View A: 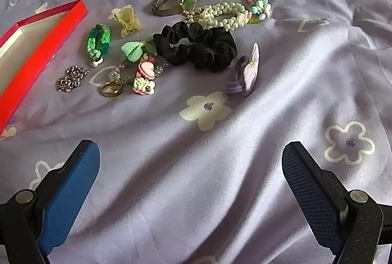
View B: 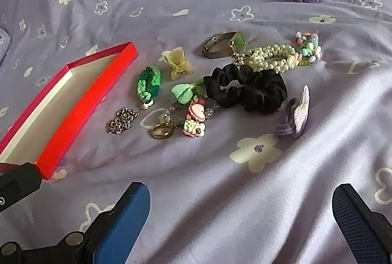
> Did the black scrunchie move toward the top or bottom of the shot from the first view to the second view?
Bottom
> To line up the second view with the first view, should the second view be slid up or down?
Up
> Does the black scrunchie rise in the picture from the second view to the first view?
Yes
